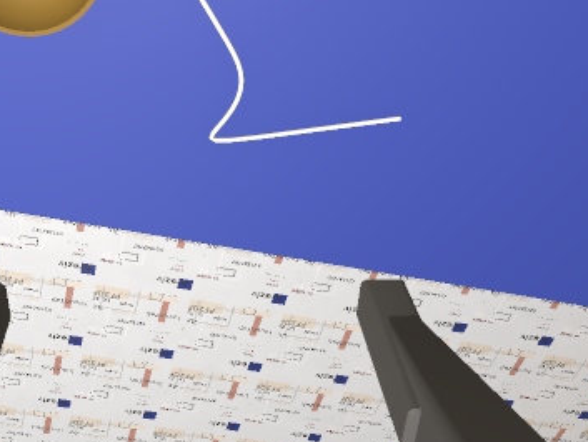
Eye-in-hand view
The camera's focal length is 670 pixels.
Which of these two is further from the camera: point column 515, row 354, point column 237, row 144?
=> That's point column 515, row 354.
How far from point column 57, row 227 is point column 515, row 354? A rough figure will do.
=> Looks like 97cm.
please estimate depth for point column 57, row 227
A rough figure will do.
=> 118cm, roughly.
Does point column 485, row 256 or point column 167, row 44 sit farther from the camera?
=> That's point column 485, row 256.
